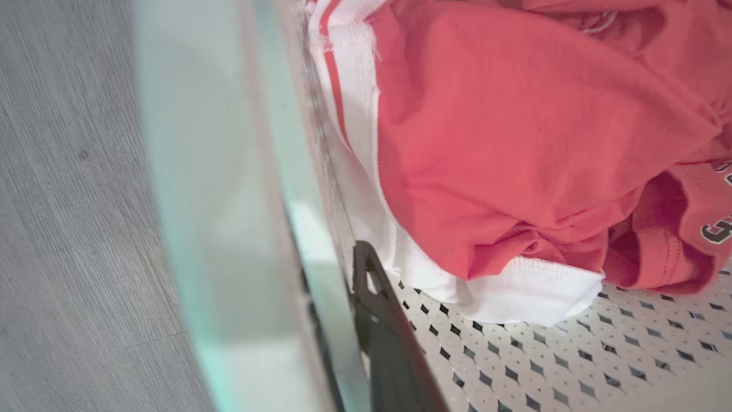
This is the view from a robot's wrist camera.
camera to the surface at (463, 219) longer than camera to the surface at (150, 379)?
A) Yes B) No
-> B) No
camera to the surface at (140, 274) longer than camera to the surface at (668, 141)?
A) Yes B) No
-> A) Yes
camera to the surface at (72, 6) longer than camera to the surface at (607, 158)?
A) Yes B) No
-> A) Yes
